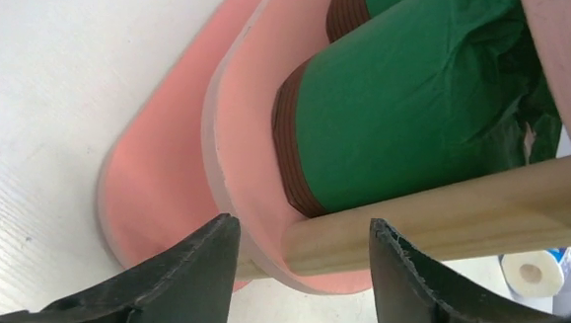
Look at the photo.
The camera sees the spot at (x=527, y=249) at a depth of 14.1 cm.
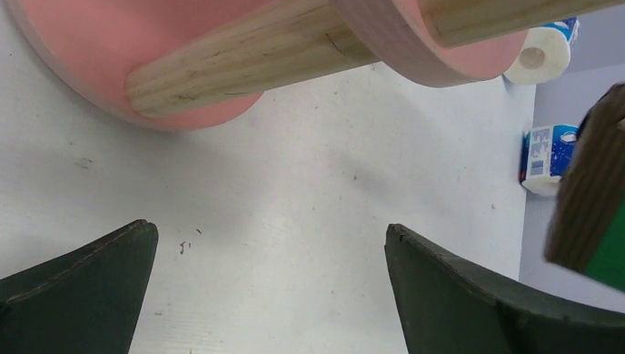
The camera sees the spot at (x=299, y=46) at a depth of 12.1 cm.
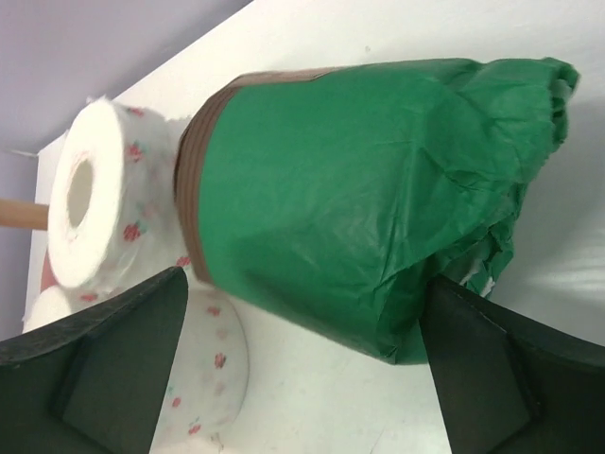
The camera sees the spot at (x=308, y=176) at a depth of 13.0 cm.
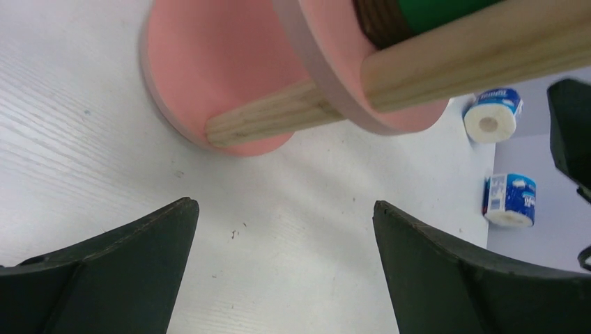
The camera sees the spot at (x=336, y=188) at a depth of 41.7 cm.
